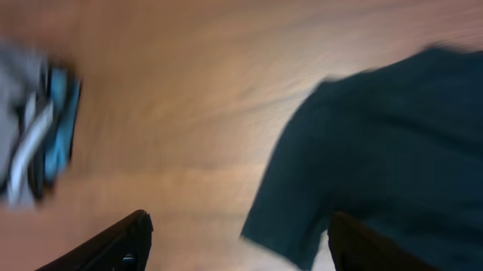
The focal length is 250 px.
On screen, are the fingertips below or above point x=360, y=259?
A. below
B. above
B
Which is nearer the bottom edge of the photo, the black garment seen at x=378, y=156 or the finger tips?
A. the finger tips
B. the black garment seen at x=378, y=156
A
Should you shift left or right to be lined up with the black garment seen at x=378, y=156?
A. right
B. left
A
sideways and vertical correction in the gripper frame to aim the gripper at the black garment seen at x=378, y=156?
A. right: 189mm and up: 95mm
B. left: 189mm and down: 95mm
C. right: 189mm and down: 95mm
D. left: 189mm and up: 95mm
C
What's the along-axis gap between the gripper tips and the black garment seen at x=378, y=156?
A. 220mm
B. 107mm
A
